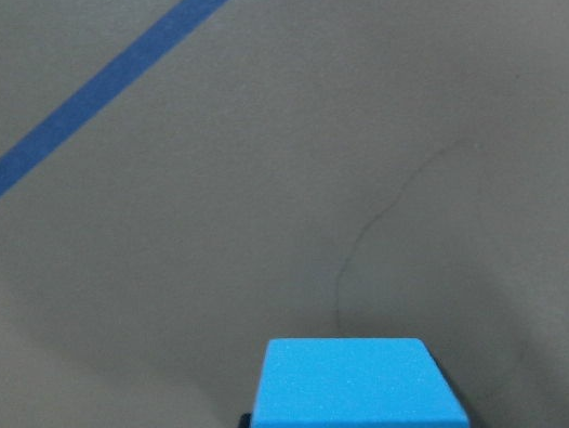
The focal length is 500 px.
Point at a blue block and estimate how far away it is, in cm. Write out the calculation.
Position in the image: (365, 381)
Edges: (260, 383), (446, 383)
Span in pixels = 446 - 260 = 186 px
Physical span: about 4.6 cm
Distance = focal length * physical span / span in pixels = 500 * 4.6 / 186 = 12.4 cm
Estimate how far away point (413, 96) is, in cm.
16.8
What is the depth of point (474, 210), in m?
0.169
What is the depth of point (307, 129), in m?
0.171
